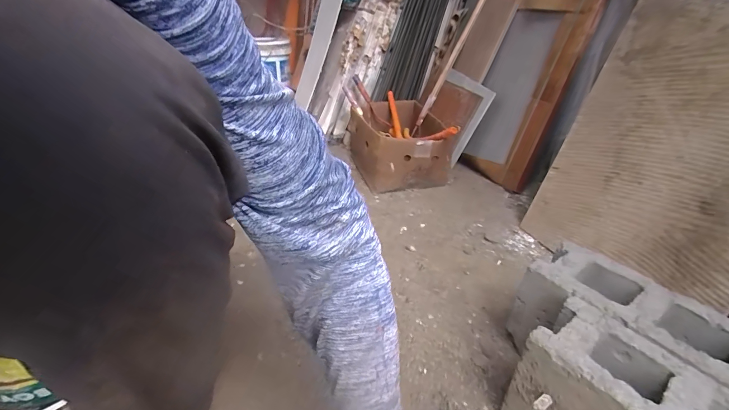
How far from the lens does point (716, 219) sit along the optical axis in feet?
1.794

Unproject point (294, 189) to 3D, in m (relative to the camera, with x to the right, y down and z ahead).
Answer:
(-0.050, -0.012, 0.243)

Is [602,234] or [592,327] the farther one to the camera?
[602,234]

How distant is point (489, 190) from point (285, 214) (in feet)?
3.150

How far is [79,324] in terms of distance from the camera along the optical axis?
125 mm

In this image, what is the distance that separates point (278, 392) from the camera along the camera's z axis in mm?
556

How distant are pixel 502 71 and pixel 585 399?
3.535ft

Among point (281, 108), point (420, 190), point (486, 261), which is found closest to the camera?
point (281, 108)

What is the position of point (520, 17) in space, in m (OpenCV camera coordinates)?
(0.463, -0.556, 0.993)

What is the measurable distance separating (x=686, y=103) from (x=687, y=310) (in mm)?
376

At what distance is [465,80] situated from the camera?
114.7 centimetres

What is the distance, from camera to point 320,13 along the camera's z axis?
1.368m

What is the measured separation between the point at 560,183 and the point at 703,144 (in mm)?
276

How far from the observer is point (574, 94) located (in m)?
0.862

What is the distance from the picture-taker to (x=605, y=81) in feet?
2.403

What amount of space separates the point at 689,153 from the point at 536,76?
518 millimetres

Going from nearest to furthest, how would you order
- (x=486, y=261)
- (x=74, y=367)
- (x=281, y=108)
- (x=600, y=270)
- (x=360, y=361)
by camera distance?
(x=74, y=367) → (x=281, y=108) → (x=360, y=361) → (x=600, y=270) → (x=486, y=261)

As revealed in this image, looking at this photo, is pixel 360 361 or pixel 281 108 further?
pixel 360 361

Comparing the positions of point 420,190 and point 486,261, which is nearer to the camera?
point 486,261

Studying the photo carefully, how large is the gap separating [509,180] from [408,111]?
43.7cm

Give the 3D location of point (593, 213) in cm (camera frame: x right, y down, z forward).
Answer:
(49.6, 1.9, 72.5)

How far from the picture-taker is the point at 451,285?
0.756 m

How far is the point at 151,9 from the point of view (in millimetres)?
138
